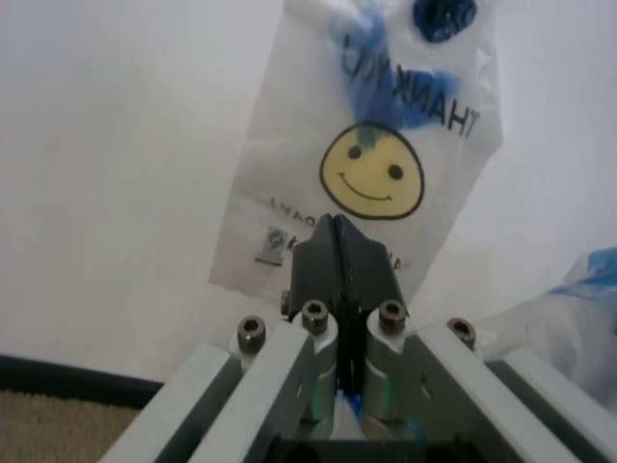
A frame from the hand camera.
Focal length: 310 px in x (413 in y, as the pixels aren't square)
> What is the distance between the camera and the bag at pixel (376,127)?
Approx. 0.324 m
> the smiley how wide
Approx. 0.118 m
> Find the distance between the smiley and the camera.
Approx. 0.348 m
